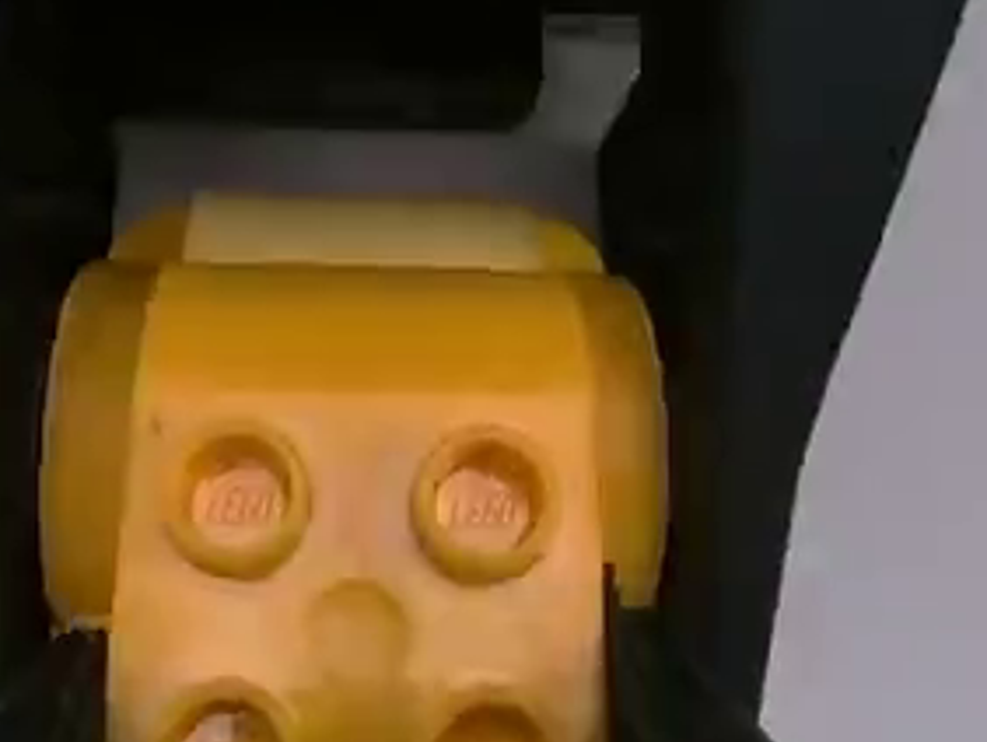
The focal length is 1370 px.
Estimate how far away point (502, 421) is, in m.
0.096
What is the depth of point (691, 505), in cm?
11.2
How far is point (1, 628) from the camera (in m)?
0.113
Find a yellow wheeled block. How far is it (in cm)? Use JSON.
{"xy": [358, 446], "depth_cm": 9.4}
